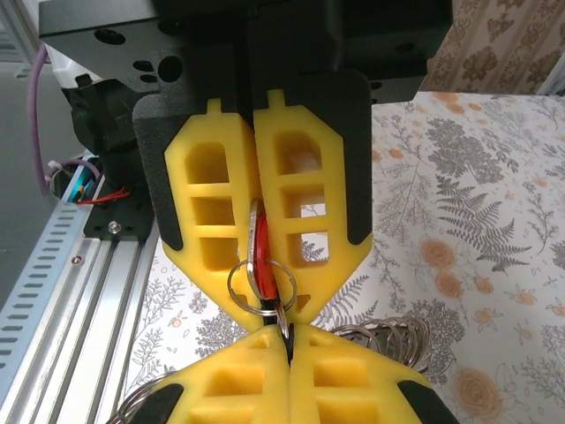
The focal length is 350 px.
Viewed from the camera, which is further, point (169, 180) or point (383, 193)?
point (383, 193)

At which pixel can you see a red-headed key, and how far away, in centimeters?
(259, 255), 8.4 centimeters

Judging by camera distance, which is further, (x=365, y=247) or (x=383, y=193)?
(x=383, y=193)

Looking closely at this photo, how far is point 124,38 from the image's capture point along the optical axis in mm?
84

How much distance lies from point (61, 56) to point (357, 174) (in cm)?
34.0

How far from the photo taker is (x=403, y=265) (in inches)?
15.12

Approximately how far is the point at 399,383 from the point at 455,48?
2.456 ft

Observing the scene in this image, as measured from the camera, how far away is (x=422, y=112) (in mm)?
585

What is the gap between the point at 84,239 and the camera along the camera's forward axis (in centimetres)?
38.4

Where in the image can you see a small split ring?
[231,283]

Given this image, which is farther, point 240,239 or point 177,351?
point 177,351

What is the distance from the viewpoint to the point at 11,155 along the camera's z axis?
1.532 ft

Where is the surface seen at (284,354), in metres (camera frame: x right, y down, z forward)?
(0.000, 0.031, 0.074)

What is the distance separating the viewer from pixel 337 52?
0.073m

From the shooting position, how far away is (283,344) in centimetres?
7.8

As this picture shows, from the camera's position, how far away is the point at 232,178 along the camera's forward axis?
82 mm

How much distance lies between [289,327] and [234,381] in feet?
0.065

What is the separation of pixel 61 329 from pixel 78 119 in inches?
7.97

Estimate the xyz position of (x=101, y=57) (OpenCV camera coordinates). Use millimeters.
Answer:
(-48, -40, 89)
